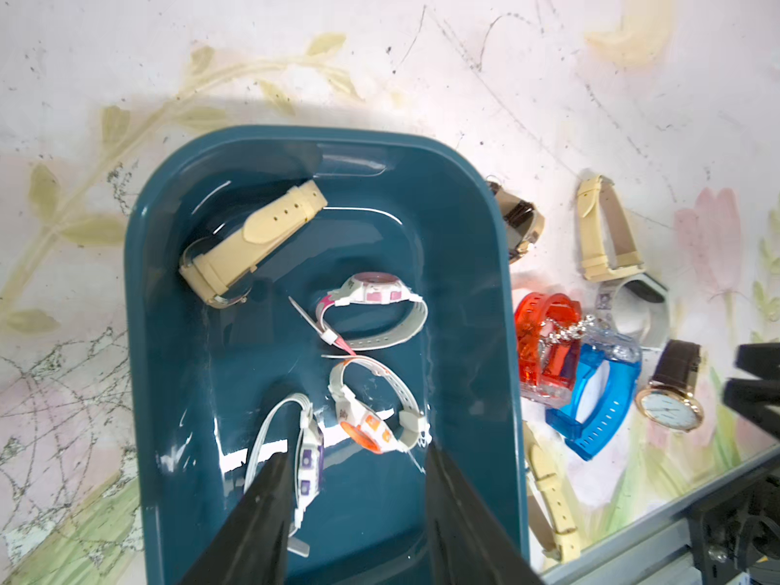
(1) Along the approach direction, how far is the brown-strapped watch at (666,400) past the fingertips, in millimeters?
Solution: 132
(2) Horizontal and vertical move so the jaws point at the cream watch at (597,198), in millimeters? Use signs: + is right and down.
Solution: [183, -30]
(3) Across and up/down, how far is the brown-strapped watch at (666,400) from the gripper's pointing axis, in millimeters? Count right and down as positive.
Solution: [246, 108]
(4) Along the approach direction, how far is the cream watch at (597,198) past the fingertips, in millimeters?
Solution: 190
